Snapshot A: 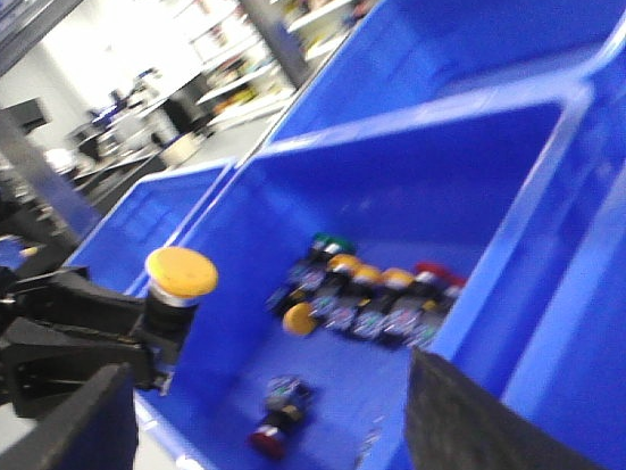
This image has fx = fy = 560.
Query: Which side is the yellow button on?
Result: left
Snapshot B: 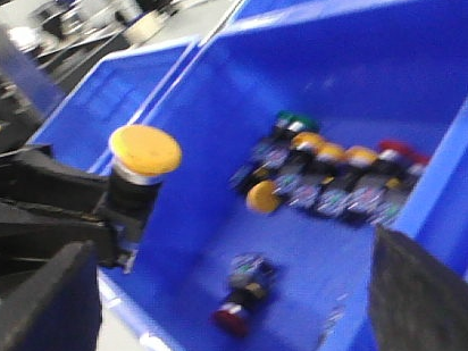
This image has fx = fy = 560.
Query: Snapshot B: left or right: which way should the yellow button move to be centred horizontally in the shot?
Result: right
